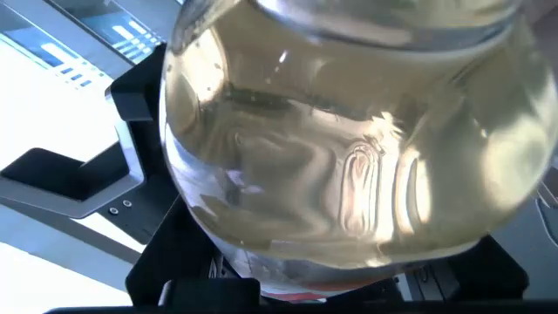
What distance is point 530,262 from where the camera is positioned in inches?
40.26

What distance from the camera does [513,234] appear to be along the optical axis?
1122 millimetres

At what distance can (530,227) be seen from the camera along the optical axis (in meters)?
1.095

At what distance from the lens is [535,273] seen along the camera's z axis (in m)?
0.994
